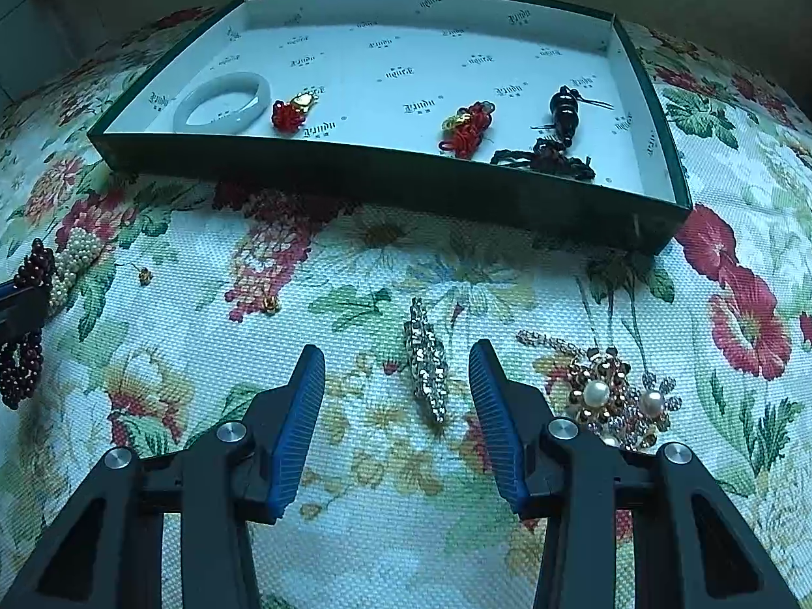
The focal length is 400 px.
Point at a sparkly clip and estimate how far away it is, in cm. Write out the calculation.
Location: (425, 367)
Edge pixels: (415, 297), (438, 424)
Apparent size = √((438 − 415)² + (424 − 297)²) = 129 px
Physical size ≈ 4.6 cm
Depth = focal length × physical size / apparent size = 400 × 4.6 / 129 = 14.3 cm
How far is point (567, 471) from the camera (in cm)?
6.6
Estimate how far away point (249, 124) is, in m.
0.225
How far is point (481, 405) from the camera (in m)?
0.103
